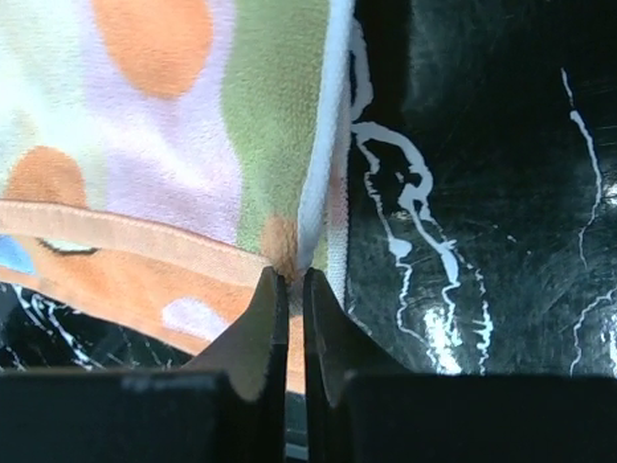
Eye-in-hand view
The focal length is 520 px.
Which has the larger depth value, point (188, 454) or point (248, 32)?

That's point (248, 32).

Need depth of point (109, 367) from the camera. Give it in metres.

I'd estimate 0.290 meters.

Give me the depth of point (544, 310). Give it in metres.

The depth is 0.151 meters.

